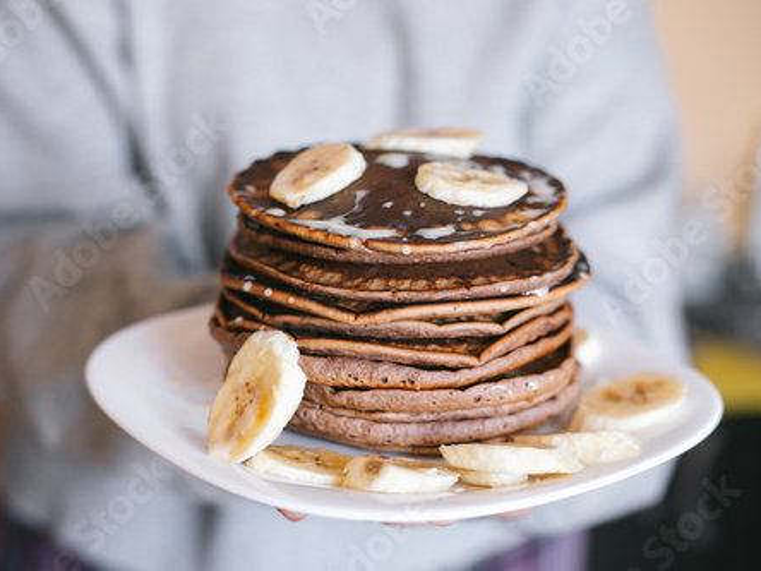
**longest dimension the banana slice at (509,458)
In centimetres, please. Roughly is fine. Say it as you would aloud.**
Four centimetres.

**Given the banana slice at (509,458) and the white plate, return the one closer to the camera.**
The banana slice.

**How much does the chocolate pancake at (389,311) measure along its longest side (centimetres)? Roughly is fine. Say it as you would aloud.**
Twelve centimetres.

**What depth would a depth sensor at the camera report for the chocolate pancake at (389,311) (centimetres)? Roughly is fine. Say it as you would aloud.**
Forty centimetres.

